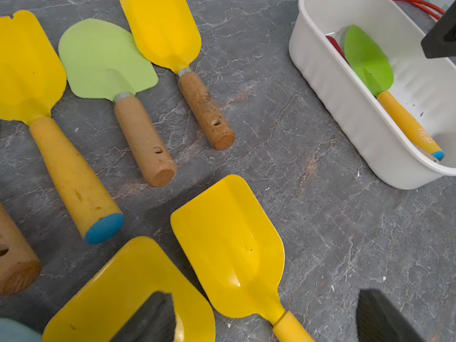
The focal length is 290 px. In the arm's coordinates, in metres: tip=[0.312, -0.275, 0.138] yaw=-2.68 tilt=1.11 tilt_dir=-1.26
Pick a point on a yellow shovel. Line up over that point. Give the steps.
Yellow shovel: pixel (140, 272)
Spot straight below the gripper: (206, 336)
Gap right in the image ≈ -0.047 m
Gap up in the image ≈ 0.030 m
Image right, in the arm's axes = (cos(yaw), sin(yaw)) = (cos(-2.68), sin(-2.68)) = (-0.895, -0.445)
Image up, in the arm's axes = (-sin(yaw), cos(yaw)) = (0.445, -0.895)
Move = gap right × image right + gap up × image up = -0.047 × (-0.895, -0.445) + 0.030 × (0.445, -0.895) = (0.055, -0.006) m
Goal = tip + move = (0.312, -0.275) + (0.055, -0.006) = (0.367, -0.281) m
Length of the move = √(0.055² + (-0.006)²) = 0.055 m
Lined up already (within 0.02 m)? 0.055 ≥ 0.02, so no
